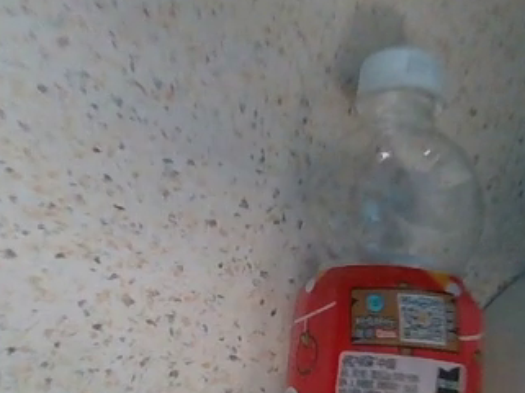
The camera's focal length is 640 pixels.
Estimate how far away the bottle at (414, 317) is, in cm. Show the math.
Physical size: about 5.6 cm
Endpoints: (295, 314), (480, 320)
Size in the image = sqrt((480 - 295)^2 + (320 - 314)^2) = 185 px
Distance = focal length * physical size / size in the image = 640 * 5.6 / 185 = 19.4 cm
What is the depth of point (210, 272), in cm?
22.6
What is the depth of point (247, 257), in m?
0.23
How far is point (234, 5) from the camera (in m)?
0.24
